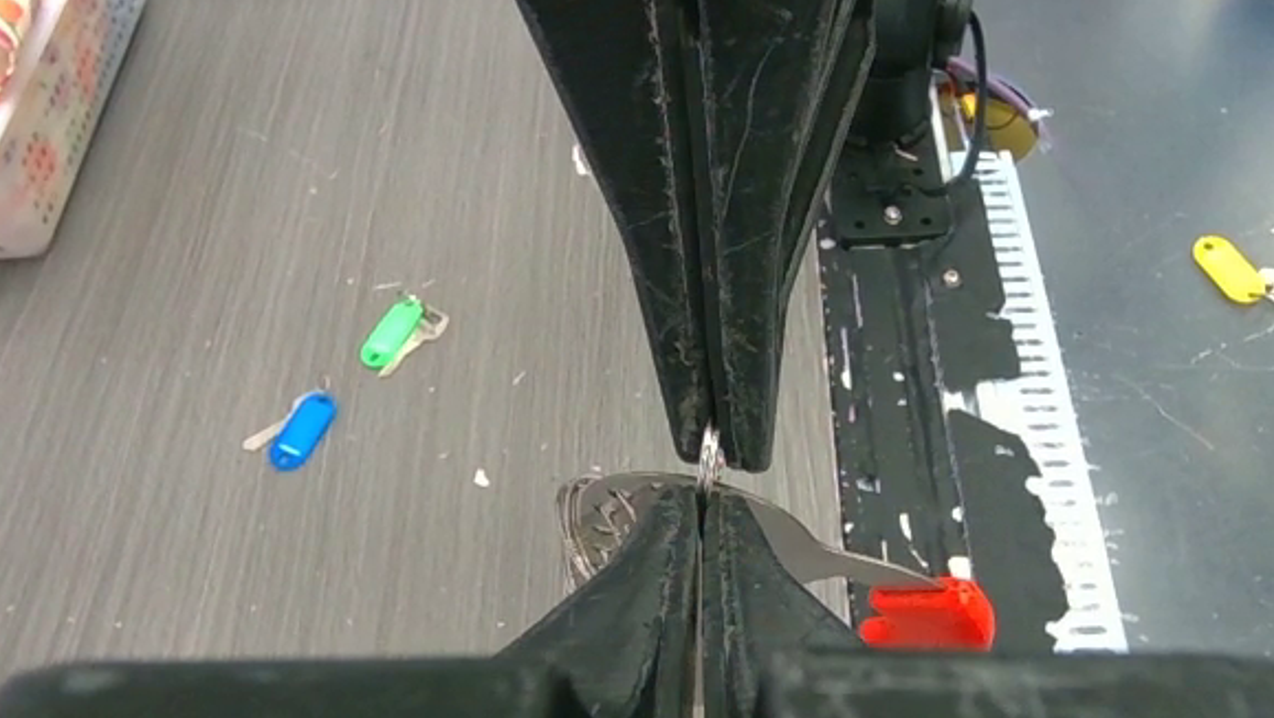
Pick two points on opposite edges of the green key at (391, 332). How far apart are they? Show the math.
True size ≈ 5.1 cm
Edges: (367, 367), (416, 299)
Size in pixels = sqrt((416 - 367)^2 + (367 - 299)^2) = 84 px
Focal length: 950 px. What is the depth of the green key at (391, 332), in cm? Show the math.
Depth = focal length * true size / size in pixels = 950 * 5.1 / 84 = 57.7 cm
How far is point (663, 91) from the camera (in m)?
0.112
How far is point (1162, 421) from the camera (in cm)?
50.1
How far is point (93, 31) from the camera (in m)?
0.649
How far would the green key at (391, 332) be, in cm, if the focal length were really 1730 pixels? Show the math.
Depth = focal length * true size / size in pixels = 1730 * 5.1 / 84 = 105.0 cm
